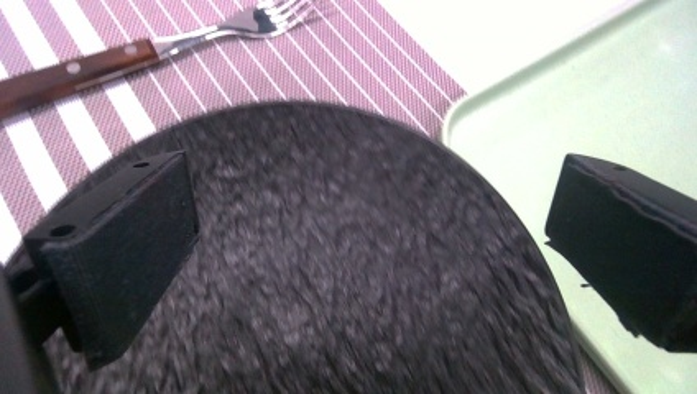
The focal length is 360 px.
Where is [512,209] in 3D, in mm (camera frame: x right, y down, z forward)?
(71, 6, 154)

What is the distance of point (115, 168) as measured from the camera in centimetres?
12.5

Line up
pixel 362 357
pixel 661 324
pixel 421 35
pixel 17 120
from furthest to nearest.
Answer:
pixel 421 35 → pixel 17 120 → pixel 362 357 → pixel 661 324

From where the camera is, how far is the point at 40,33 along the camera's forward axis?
0.182 m

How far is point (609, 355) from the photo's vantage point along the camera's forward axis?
149 mm

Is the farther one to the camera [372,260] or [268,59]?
[268,59]

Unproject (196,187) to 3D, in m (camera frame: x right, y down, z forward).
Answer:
(-0.063, -0.003, 0.148)

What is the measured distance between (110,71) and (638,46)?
1.013 feet

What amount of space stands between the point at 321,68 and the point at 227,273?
0.121 metres

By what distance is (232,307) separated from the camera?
0.141 meters

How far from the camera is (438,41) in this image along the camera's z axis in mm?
216

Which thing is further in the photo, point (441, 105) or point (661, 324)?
point (441, 105)

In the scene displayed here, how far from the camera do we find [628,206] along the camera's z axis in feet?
0.220

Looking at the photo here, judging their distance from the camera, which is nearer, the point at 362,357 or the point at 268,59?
the point at 362,357

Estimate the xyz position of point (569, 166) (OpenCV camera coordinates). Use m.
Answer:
(0.051, -0.007, 0.080)

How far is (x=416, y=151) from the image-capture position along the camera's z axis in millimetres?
162

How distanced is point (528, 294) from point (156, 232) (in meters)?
0.137

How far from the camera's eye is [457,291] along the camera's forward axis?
5.76 inches

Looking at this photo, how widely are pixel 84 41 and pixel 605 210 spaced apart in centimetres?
23.6

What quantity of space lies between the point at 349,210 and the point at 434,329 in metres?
0.060

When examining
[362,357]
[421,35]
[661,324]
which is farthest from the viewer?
[421,35]

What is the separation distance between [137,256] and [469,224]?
0.418ft

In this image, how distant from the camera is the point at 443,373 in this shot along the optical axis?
13.6 centimetres
